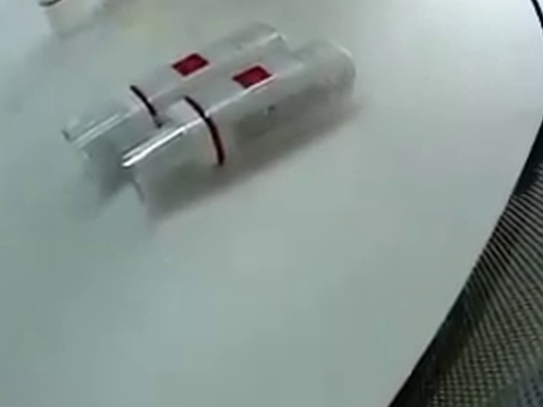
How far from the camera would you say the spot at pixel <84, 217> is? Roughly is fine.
around 0.19 metres
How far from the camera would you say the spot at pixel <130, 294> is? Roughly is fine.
around 0.17 metres
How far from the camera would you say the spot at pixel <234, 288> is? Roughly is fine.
around 0.16 metres
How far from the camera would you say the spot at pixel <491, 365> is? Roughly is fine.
around 0.14 metres
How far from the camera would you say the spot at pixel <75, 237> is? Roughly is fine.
around 0.18 metres
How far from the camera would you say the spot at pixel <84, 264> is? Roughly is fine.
around 0.18 metres
